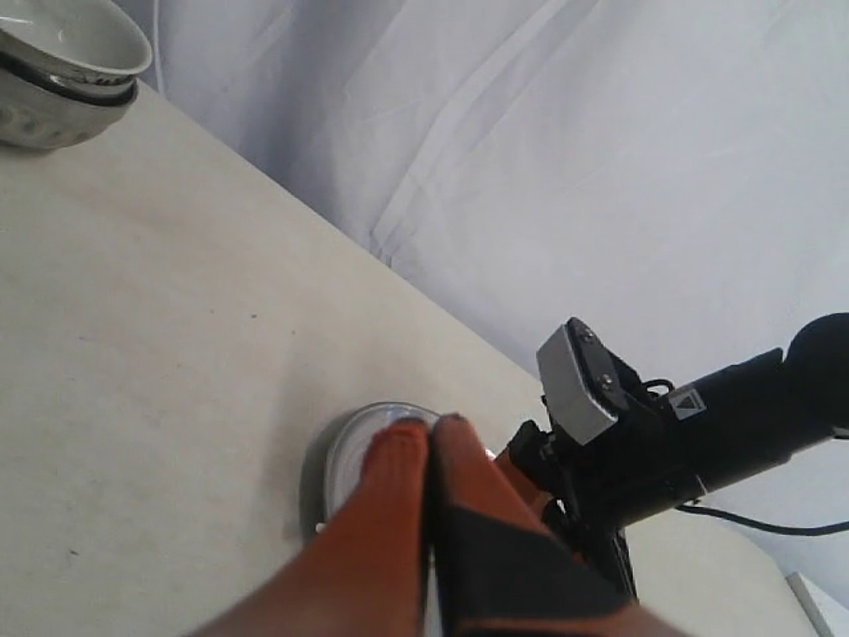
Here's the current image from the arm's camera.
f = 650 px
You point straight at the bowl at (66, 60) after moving 19.8 cm to the left and 6.2 cm up.
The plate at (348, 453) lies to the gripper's left.
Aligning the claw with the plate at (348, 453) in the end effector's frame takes 5.1 cm to the left and 18.3 cm down.
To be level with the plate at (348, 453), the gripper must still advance 26.9 cm.
